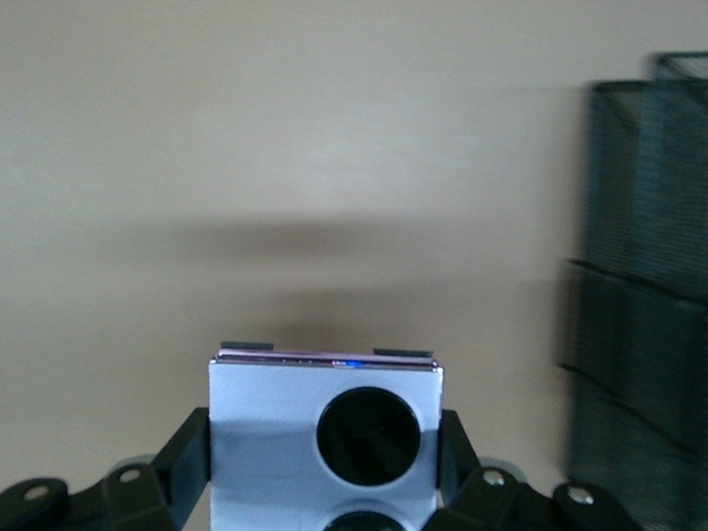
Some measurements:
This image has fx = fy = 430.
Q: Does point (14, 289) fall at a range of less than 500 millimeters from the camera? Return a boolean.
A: true
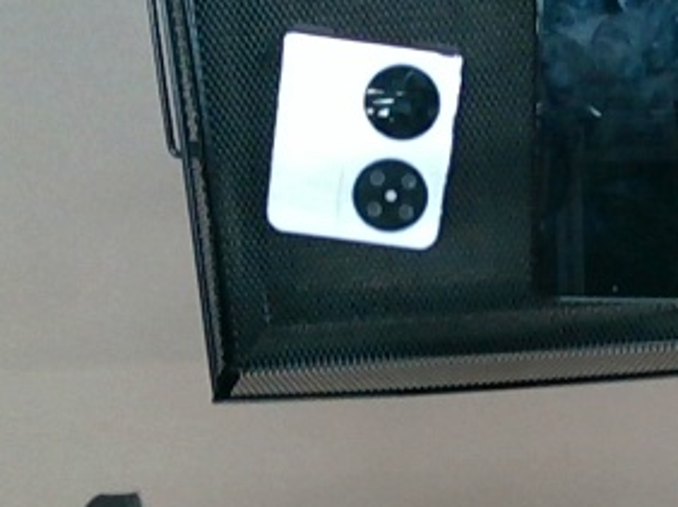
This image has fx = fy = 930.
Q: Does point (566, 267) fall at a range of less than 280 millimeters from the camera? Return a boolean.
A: false
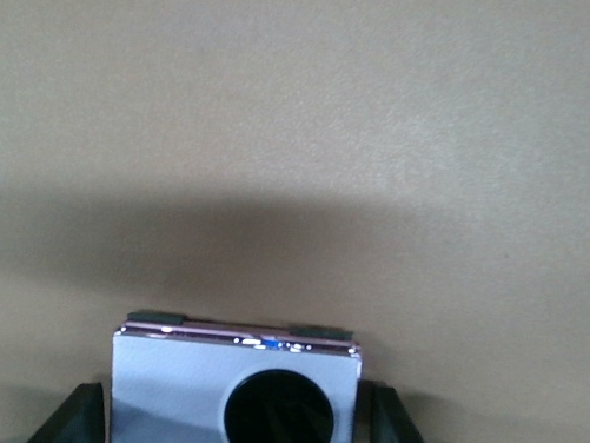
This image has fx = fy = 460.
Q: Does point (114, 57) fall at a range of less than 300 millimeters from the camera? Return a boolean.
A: true
